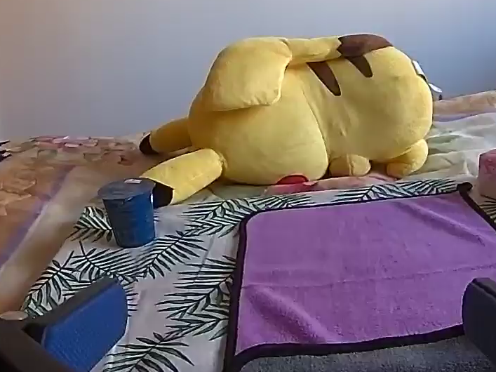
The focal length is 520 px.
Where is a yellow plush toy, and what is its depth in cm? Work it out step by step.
Pixel: (308, 111)
Edge pixels: (188, 112), (433, 107)
Size in pixels = sqrt((433 - 188)**2 + (112 - 107)**2) = 245 px
Actual size ~ 37.5 cm
Distance = focal length * actual size / size in pixels = 520 * 37.5 / 245 = 79.6 cm
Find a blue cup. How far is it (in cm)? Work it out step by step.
Pixel: (129, 213)
Edge pixels: (127, 179), (127, 248)
Size in pixels = 248 - 179 = 69 px
Actual size ~ 8.0 cm
Distance = focal length * actual size / size in pixels = 520 * 8.0 / 69 = 60.3 cm
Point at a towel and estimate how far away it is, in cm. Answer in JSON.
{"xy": [364, 273], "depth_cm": 48.4}
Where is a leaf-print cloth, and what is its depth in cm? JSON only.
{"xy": [168, 294], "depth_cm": 47.5}
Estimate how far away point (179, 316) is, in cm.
44.0
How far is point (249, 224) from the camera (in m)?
0.60
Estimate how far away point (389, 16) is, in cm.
173.2
